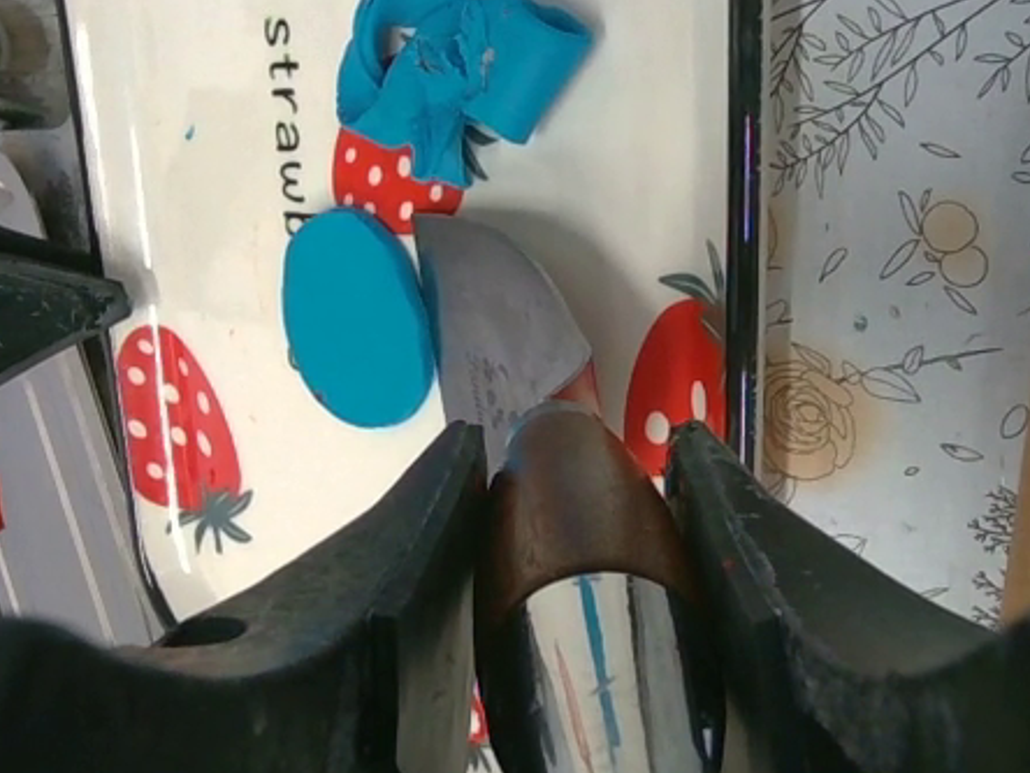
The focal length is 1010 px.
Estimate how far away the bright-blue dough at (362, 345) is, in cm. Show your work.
Real span ~ 6.3 cm
Edges: (325, 214), (385, 426)
Span in pixels = sqrt((385 - 325)**2 + (426 - 214)**2) = 220 px
Depth = focal length * real span / span in pixels = 1010 * 6.3 / 220 = 28.9 cm
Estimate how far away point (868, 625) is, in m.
0.07
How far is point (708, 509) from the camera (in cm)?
10.5
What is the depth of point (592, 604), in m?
0.09
